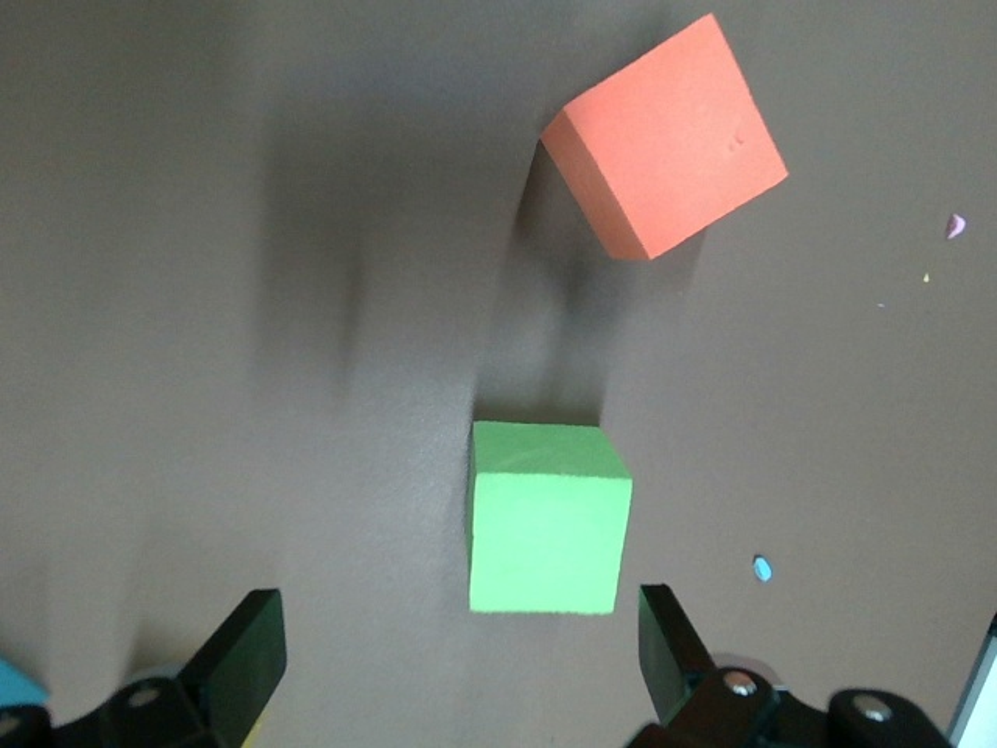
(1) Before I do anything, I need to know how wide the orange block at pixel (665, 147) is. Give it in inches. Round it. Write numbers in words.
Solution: three inches
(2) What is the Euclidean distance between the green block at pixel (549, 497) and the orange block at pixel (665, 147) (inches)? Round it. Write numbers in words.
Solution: five inches
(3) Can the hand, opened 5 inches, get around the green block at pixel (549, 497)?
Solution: yes
